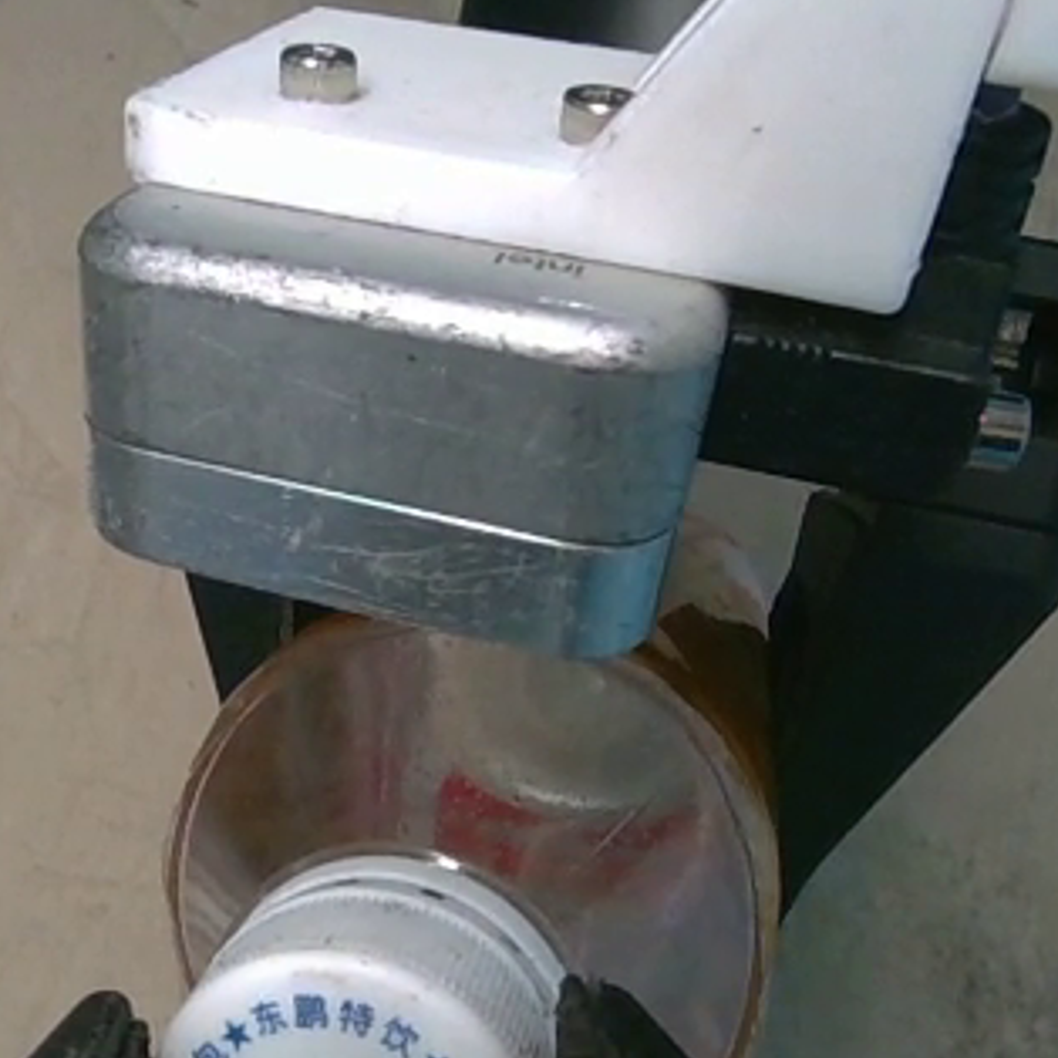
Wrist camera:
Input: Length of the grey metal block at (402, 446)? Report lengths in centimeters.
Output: It's about 3.9 centimeters long.
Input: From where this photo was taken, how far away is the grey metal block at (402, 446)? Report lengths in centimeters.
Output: 8.1 centimeters or so.
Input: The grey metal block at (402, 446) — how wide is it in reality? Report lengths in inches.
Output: Somewhere near 1.0 inches.
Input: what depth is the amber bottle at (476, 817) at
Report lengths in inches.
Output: Its depth is about 5.0 inches.
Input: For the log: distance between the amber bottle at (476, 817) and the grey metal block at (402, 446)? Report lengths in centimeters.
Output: I get 5.5 centimeters.
